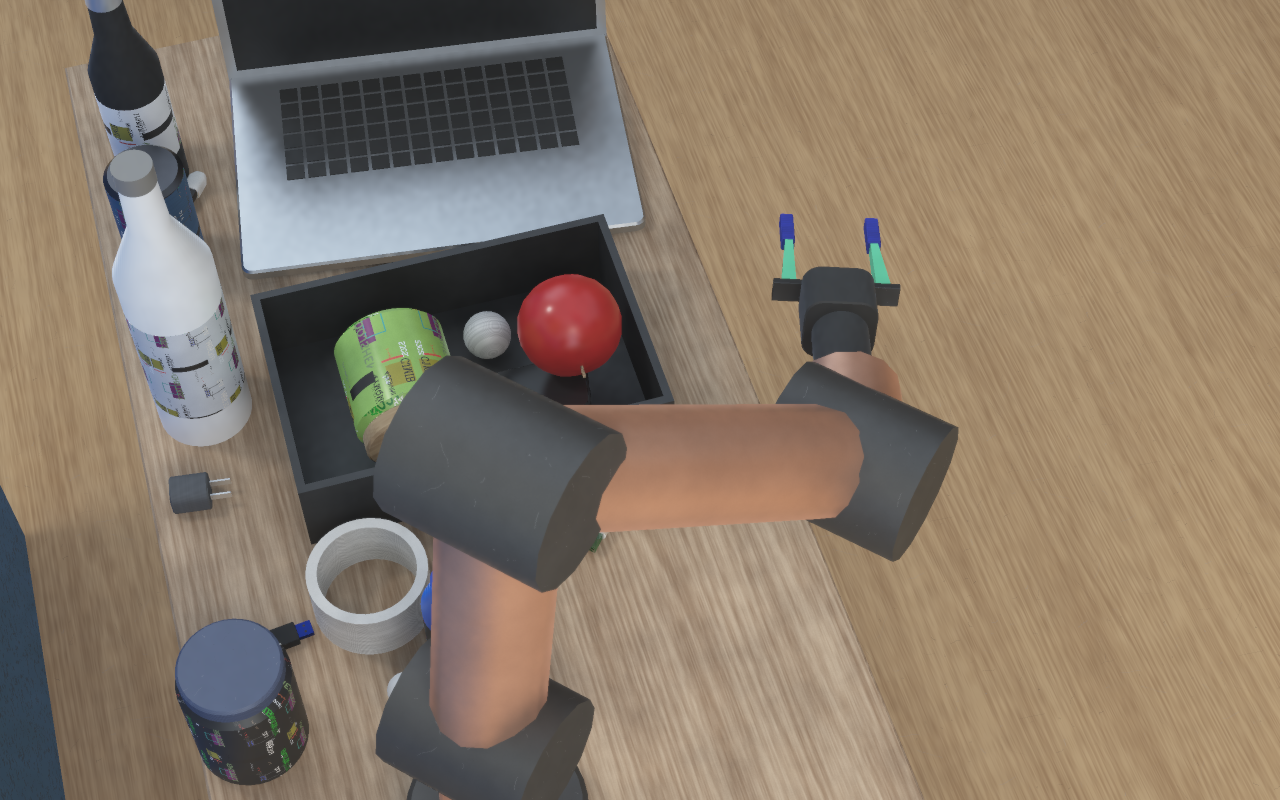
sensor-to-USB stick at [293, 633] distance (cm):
155
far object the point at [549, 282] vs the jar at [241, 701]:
point at [549, 282]
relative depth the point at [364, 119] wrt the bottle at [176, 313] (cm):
33
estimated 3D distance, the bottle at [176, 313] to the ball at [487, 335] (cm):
27
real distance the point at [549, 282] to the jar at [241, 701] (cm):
42
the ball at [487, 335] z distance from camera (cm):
167
